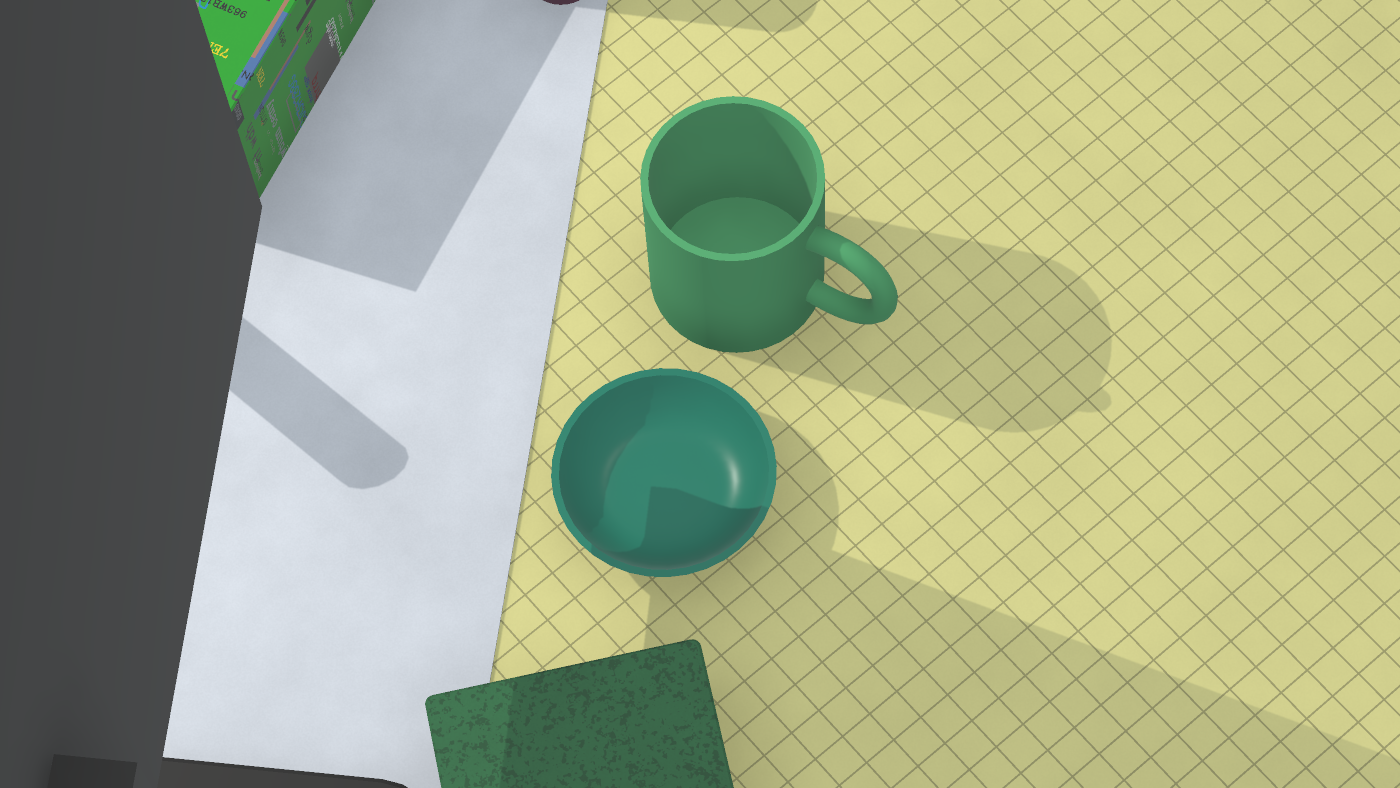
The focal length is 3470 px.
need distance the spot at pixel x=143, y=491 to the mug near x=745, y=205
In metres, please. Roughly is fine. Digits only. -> 0.4
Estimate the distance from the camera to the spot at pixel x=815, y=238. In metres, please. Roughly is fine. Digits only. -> 1.3
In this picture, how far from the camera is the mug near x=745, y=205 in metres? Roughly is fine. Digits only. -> 1.4
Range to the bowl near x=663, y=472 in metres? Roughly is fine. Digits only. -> 1.3
